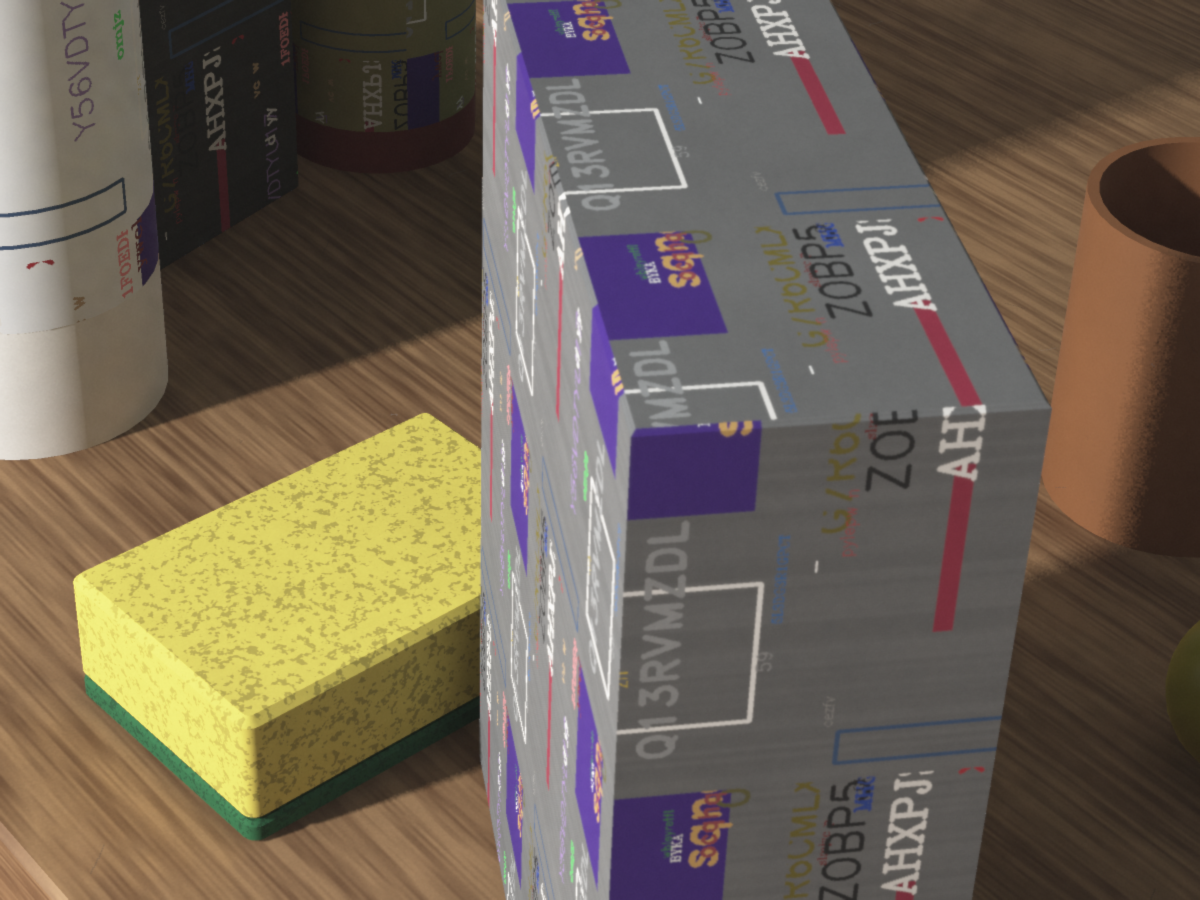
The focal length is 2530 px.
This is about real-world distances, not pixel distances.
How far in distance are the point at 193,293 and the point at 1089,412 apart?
268 millimetres

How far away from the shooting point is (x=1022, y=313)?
2.478ft

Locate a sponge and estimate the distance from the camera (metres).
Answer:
[299, 628], 0.569 metres

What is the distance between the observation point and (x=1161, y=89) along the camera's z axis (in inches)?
34.56

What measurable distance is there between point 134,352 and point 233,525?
0.10 meters

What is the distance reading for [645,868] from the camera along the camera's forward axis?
0.39m

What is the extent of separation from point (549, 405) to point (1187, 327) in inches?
9.86

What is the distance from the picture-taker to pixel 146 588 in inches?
22.77

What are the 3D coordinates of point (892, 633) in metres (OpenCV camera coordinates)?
(0.043, 0.027, 0.372)

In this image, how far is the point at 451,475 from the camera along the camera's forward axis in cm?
61.8

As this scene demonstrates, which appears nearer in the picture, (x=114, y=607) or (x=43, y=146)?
(x=114, y=607)

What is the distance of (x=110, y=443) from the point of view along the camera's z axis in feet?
2.25

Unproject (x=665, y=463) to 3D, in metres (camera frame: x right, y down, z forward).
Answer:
(0.009, 0.002, 0.347)

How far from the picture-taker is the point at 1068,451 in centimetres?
66.5

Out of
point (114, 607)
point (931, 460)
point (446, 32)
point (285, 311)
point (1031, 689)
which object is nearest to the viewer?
point (931, 460)

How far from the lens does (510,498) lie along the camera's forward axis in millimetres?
490

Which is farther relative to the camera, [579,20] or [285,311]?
[285,311]

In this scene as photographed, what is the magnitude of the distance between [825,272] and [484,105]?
0.13 metres
